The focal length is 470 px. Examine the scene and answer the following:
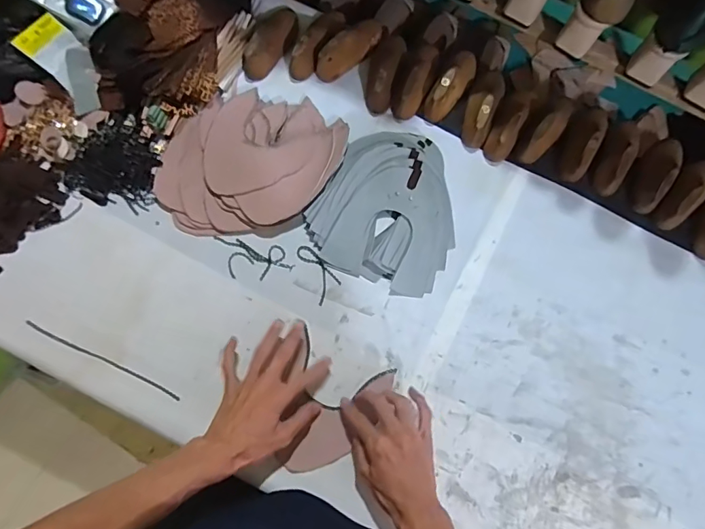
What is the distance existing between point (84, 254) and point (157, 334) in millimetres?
163

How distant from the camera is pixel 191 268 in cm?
66.5

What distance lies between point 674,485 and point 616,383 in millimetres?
142

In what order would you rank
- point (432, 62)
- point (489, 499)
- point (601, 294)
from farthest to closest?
point (432, 62) → point (601, 294) → point (489, 499)

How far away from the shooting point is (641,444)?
24.71 inches

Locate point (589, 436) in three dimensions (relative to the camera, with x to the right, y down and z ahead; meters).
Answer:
(0.317, 0.230, 0.624)

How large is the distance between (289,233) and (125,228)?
0.778 ft

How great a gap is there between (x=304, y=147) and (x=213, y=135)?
13.7 centimetres

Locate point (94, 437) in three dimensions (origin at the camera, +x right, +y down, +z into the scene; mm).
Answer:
(-724, 485, 1319)

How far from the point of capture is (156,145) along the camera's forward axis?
2.339 feet

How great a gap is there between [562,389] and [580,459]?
0.301 feet

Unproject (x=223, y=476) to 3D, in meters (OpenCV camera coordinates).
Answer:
(-0.136, 0.224, 0.495)

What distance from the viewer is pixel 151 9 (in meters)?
0.70

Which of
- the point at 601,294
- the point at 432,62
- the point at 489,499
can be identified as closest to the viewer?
the point at 489,499

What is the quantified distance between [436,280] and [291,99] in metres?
0.36

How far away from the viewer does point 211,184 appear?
68.8 cm

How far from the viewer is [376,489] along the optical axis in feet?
1.76

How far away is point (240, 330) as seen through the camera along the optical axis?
65.2 cm

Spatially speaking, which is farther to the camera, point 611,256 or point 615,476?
point 611,256

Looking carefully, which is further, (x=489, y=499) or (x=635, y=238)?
(x=635, y=238)

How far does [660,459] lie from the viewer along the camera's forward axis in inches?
24.52

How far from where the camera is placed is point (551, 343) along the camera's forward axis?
65.8cm

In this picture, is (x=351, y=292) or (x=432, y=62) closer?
(x=351, y=292)
